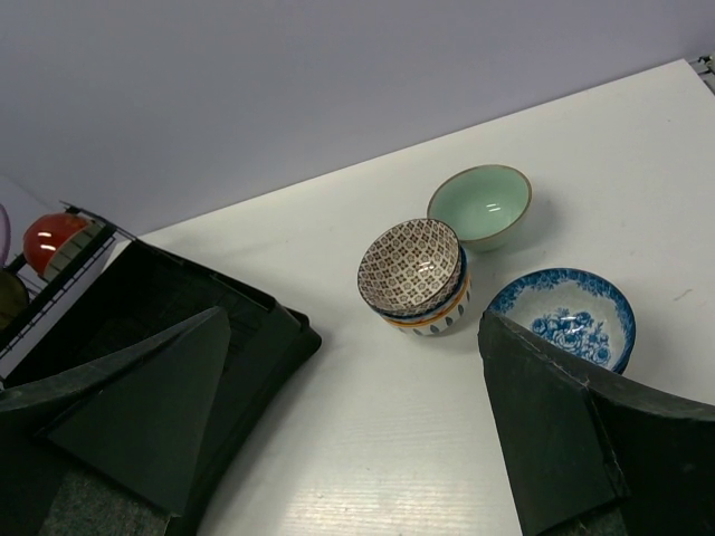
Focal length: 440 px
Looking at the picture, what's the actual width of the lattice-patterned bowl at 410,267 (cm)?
about 11.5cm

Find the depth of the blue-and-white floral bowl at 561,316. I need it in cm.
about 40.3cm

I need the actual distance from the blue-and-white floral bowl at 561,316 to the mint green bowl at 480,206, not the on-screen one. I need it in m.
about 0.186m

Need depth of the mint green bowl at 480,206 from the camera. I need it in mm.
about 540mm

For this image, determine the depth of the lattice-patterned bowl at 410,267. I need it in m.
about 0.472m

